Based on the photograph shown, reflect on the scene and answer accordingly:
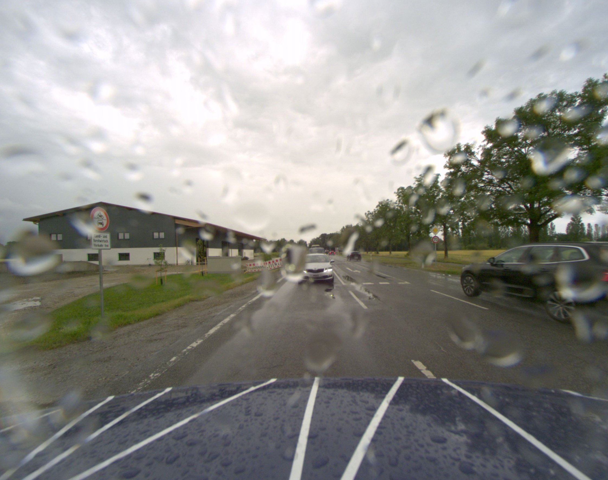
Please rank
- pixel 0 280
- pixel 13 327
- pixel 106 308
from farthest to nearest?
pixel 0 280
pixel 106 308
pixel 13 327

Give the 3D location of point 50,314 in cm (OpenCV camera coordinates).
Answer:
(-932, 279, 960)

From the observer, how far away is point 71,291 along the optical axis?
612 inches

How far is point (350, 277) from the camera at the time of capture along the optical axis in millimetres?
14868

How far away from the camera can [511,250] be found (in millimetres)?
20156

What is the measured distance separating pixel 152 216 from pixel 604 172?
167 ft

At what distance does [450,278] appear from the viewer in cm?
1346

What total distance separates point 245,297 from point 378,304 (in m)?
5.18

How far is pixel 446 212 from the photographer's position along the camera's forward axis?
31463mm

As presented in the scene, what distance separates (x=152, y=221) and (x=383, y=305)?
45.5 m

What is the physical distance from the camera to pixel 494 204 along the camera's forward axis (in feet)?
65.7

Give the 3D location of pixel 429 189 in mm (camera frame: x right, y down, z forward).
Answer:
(16915, -6695, 32532)

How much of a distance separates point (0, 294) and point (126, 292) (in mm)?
7524

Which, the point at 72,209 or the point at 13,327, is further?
the point at 72,209

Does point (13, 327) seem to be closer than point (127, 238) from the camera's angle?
Yes

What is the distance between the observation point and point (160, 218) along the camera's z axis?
43.0 metres

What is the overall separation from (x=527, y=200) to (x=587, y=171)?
2708 millimetres

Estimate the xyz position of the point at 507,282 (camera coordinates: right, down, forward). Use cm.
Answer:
(525, 110, 600)

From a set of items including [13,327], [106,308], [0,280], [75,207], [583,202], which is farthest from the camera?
[75,207]

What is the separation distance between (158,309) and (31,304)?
331 inches

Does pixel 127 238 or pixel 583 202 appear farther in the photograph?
pixel 127 238

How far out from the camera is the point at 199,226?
43.2 m

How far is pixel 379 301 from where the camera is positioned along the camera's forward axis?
7639 millimetres
